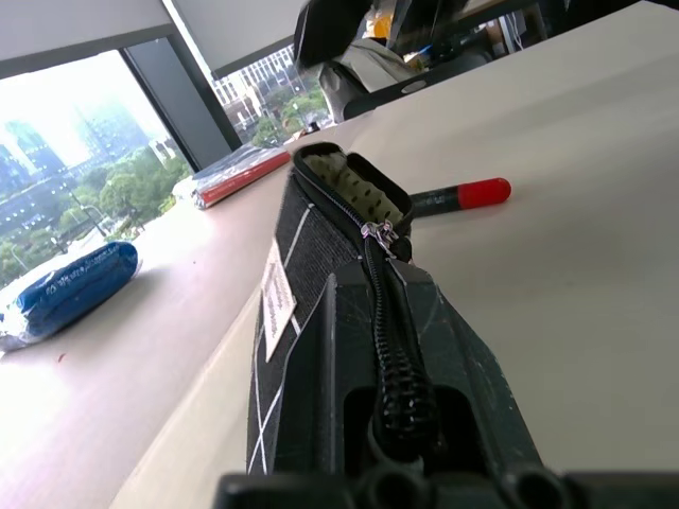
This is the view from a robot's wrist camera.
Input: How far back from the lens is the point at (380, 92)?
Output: The depth is 81.4 cm.
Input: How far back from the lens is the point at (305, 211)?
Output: The depth is 15.9 cm.
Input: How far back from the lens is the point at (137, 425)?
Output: The depth is 25.2 cm.
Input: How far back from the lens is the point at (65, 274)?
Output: The depth is 47.1 cm.
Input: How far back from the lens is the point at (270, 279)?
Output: The depth is 17.8 cm.
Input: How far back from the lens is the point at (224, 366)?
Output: The depth is 26.5 cm.
